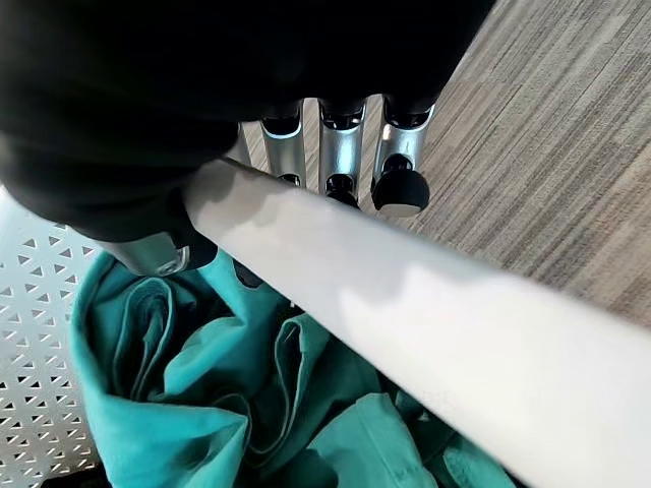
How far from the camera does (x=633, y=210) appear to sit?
543mm

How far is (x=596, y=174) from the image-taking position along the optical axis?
0.591m

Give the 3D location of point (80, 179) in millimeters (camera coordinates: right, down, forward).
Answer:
(-41, -14, 58)

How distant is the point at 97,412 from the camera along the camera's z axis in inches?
4.35

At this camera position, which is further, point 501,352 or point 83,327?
point 83,327

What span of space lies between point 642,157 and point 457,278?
761 millimetres

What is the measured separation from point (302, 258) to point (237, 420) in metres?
0.075

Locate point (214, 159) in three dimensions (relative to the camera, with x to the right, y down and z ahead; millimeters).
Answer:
(-21, -22, 71)

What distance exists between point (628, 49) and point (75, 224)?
3.053 ft

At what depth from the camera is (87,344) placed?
0.397ft

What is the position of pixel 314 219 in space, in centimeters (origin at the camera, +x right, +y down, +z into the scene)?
(0.1, -0.9, 7.2)

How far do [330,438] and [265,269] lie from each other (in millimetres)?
76

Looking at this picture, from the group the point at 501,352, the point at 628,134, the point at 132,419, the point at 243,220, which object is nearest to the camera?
the point at 501,352

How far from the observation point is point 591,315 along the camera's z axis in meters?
0.054

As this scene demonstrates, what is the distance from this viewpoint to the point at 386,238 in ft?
0.225

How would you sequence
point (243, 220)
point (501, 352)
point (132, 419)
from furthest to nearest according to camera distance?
point (132, 419) → point (243, 220) → point (501, 352)

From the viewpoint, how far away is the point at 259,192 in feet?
0.263

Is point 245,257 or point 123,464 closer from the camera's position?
point 245,257

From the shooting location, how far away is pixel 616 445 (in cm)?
4.5

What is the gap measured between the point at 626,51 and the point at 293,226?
89.3 centimetres

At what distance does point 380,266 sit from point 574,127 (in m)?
0.807

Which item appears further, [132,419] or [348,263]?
[132,419]

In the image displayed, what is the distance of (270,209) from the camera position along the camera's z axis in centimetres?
7.7
